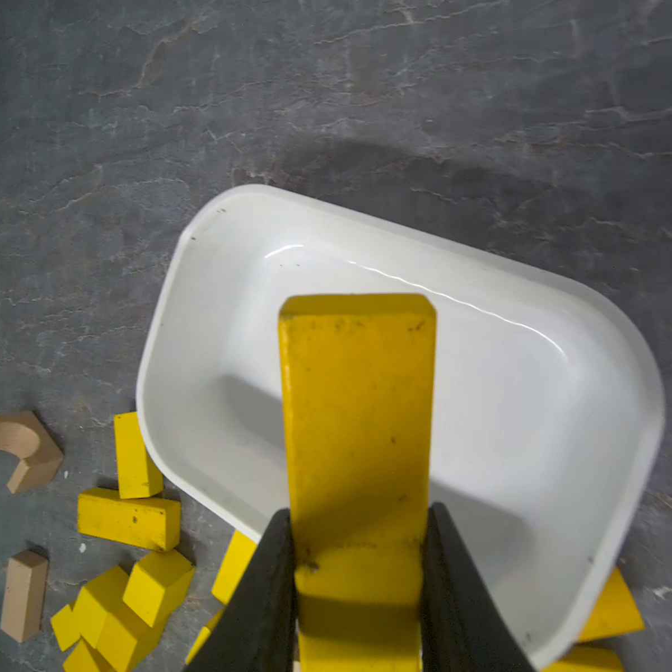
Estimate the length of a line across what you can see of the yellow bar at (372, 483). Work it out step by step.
Physical span ≈ 3.0 cm
Edges: (289, 483), (428, 483)
Apparent span = 428 - 289 = 139 px
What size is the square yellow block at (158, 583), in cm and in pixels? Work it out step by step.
Physical span ≈ 4.3 cm
Edges: (136, 563), (180, 604)
Apparent span = sqrt((180 - 136)^2 + (604 - 563)^2) = 60 px
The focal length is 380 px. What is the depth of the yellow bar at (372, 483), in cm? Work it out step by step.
Distance from the camera = focal length * physical span / apparent span = 380 * 3.0 / 139 = 8.2 cm
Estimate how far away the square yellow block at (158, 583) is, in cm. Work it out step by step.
Distance from the camera = focal length * physical span / apparent span = 380 * 4.3 / 60 = 27.2 cm
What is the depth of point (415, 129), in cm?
24.5
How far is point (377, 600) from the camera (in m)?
0.08
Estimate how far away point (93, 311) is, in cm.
33.0
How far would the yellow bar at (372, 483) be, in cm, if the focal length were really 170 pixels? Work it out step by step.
Distance from the camera = focal length * physical span / apparent span = 170 * 3.0 / 139 = 3.7 cm
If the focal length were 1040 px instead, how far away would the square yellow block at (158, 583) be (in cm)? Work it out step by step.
Distance from the camera = focal length * physical span / apparent span = 1040 * 4.3 / 60 = 74.5 cm
